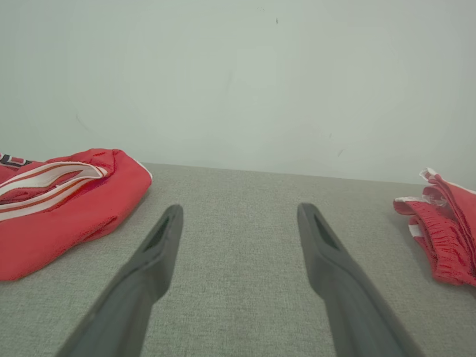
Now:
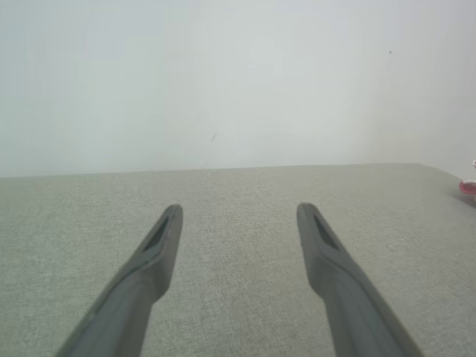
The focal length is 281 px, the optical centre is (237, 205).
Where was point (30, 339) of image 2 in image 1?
[254, 255]
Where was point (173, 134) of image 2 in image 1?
[309, 146]
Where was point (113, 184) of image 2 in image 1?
[276, 179]
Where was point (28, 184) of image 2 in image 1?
[221, 172]
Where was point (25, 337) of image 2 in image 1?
[251, 253]
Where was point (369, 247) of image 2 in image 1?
out of view
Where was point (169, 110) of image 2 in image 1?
[310, 127]
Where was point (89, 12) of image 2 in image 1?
[266, 52]
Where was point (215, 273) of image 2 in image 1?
[360, 245]
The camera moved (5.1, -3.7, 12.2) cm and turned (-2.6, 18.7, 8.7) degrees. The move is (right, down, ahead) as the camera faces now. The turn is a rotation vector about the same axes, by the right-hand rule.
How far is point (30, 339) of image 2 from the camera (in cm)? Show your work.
Same point in image 1: (254, 255)
Lens distortion: too large to triangulate
Depth ≈ 15.9 cm
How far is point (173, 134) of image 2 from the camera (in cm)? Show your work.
Same point in image 1: (309, 146)
Lens distortion: small
Corrected for the turn = (309, 146) rotated by (2.6, -18.7, -8.7) degrees = (206, 131)
Parallax in x = 206 − 173 = 33 px
Pixels from centre = 206 − 237 = -31 px
Depth = (focal length × move right − pixels from centre × move ahead) ÷ parallax = (281 × 5.1 − (-31) × 12.2) ÷ 33 = (1433.1 − (-378.2)) ÷ 33 = 1811.3 ÷ 33 = 54.9 cm
